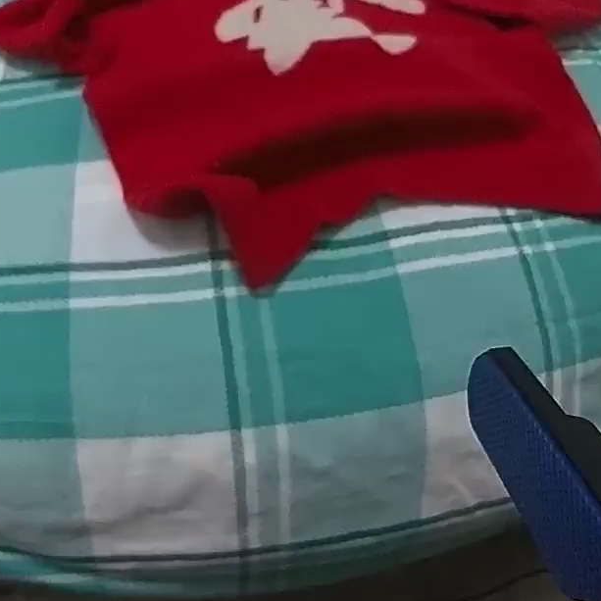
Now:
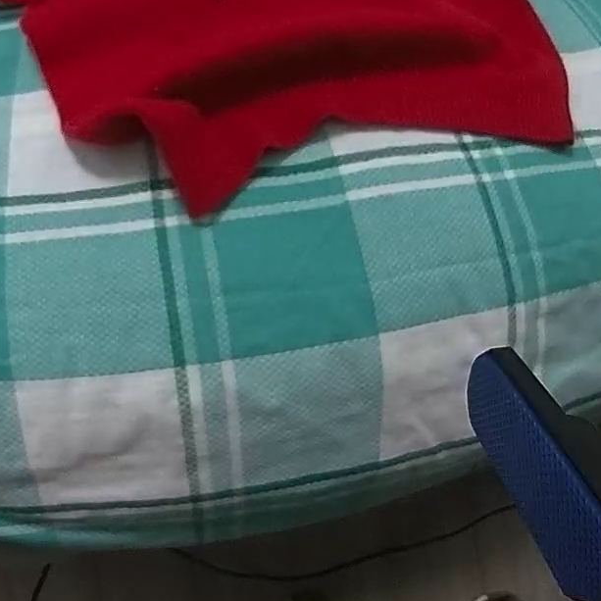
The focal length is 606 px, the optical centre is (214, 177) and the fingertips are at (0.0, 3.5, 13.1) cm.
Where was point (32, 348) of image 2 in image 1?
[95, 408]
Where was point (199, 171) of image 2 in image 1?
[257, 244]
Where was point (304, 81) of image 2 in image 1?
[356, 158]
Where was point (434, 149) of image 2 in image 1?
[479, 223]
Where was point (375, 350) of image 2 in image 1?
[421, 415]
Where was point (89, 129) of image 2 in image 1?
[152, 202]
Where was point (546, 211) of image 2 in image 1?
[583, 280]
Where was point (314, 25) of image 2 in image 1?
[366, 104]
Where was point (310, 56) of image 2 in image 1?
[363, 134]
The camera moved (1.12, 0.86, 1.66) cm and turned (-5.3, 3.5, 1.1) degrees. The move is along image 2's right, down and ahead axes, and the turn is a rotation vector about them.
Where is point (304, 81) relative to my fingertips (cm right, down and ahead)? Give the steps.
Same point in image 1: (356, 158)
Lens distortion: small
Corrected for the turn = (356, 158) rotated by (5.3, -3.5, -1.1) degrees = (317, 100)
Shift in y = 100 − 81 = 19 px
Pixels from centre = 100 − 177 = -77 px
Depth = (focal length × move down − pixels from centre × move ahead) ÷ shift = (606 × 0.86 − (-77) × 1.66) ÷ 19 = (521.16 − (-127.82)) ÷ 19 = 648.98 ÷ 19 = 34.2 cm
Right of the camera = (x − centre x) × depth ÷ focal length = (304 − 214) × 34.2 ÷ 606 = 5.1 cm
Down from the camera = (y − centre y) × depth ÷ focal length = (81 − 177) × 34.2 ÷ 606 = -5.4 cm
Offset = (right, down, depth) − fingertips = (5.1, -5.4, 34.2) − (0.0, 3.5, 13.1) = (5.1, -8.9, 21.1) cm
Between the fingers? no
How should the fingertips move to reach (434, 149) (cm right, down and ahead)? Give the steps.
Same point in image 1: (479, 223)
Lens distortion: too large to triangulate
Depth ≈ 32.6 cm
Right of the camera ≈ 12.5 cm
Down from the camera ≈ -1.6 cm
Offset = (right, down, depth) − fingertips = (12.5, -1.6, 32.6) − (0.0, 3.5, 13.1) = (12.5, -5.1, 19.5) cm
Between the fingers? no
